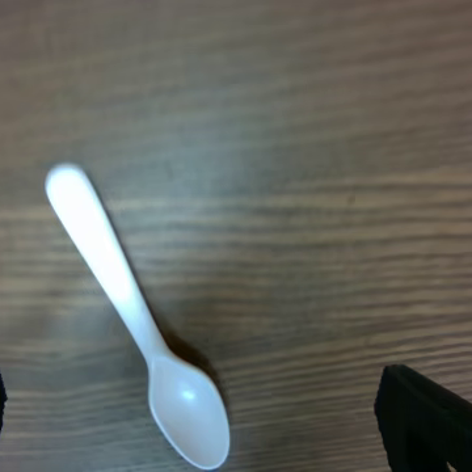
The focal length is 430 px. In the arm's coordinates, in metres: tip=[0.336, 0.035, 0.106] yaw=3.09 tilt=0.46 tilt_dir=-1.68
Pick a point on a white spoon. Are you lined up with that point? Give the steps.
White spoon: pixel (185, 400)
Spot straight below the gripper: (177, 310)
Error right in the picture ≈ 0.004 m
Error up in the picture ≈ -0.041 m
Picture right, in the arm's axes = (cos(yaw), sin(yaw)) = (cos(3.09), sin(3.09)) = (-0.999, 0.052)
Picture up, in the arm's axes = (-sin(yaw), cos(yaw)) = (-0.052, -0.999)
Move = error right * picture right + error up * picture up = 0.004 * (-0.999, 0.052) + (-0.041) * (-0.052, -0.999) = (-0.002, 0.041) m
Target = tip + move = (0.336, 0.035) + (-0.002, 0.041) = (0.334, 0.076) m
Length of the move = sqrt((-0.002)^2 + 0.041^2) = 0.041 m
Lined up (within 0.02 m)? 0.041 >= 0.02, so no
